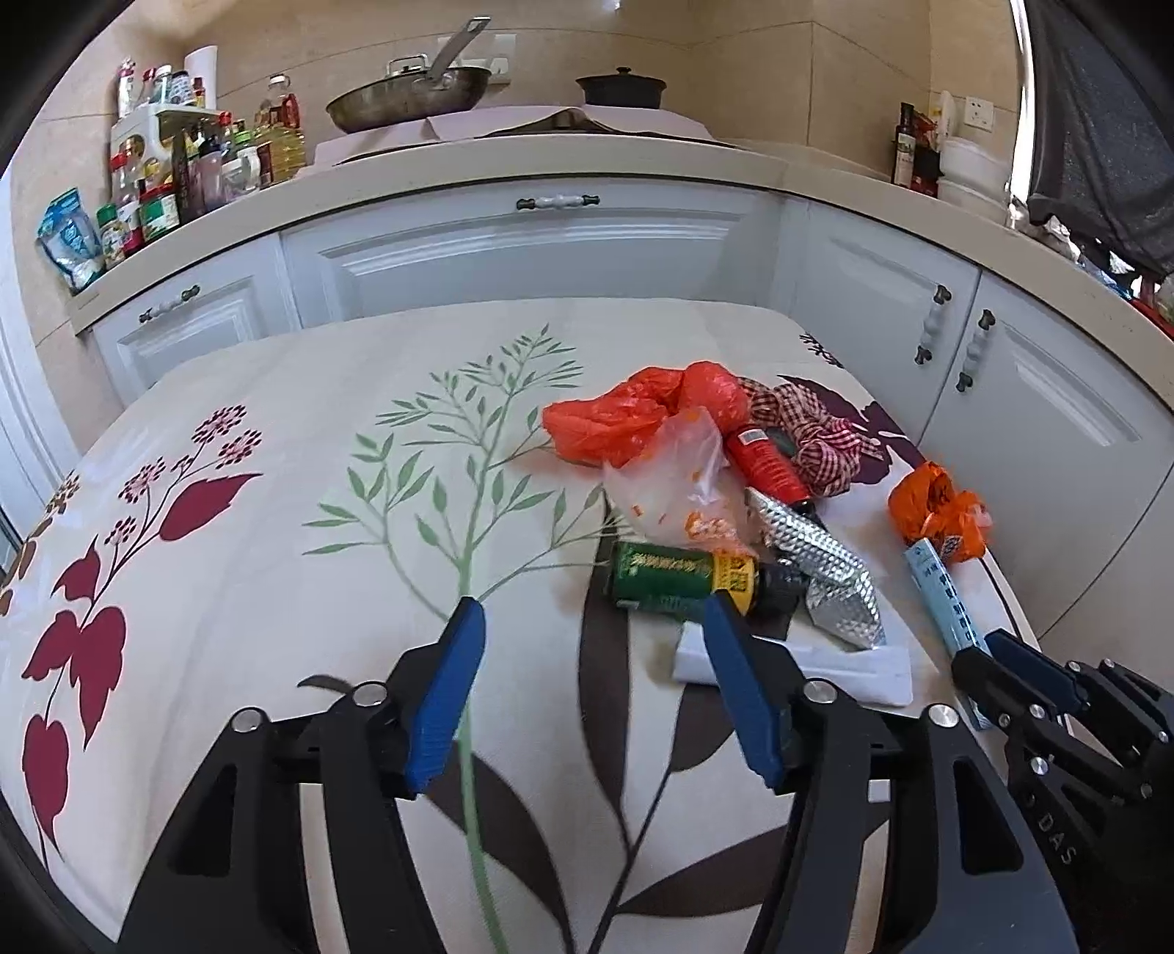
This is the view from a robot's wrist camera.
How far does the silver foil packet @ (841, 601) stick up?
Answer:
28 mm
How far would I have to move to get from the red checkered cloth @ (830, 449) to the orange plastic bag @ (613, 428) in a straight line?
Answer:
101 mm
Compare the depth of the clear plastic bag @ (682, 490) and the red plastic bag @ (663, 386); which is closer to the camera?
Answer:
the clear plastic bag
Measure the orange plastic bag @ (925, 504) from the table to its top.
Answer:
36 mm
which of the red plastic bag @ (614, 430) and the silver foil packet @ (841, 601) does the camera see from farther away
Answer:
the red plastic bag
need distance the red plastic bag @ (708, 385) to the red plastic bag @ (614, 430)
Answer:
51 mm
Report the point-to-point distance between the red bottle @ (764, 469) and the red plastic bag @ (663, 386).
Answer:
61 mm
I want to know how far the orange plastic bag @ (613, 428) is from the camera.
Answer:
195 mm
